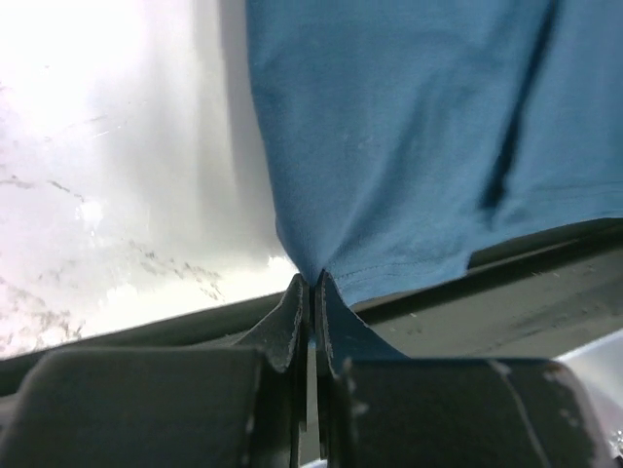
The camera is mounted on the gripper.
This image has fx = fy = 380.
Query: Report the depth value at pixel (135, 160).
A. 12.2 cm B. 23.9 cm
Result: A
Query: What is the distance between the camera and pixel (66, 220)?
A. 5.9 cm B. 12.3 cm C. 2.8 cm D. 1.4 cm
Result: B
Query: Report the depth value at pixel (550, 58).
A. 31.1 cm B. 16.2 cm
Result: B
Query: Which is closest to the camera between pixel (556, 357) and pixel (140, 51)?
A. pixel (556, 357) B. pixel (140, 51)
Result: B
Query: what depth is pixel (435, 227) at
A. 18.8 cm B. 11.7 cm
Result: A
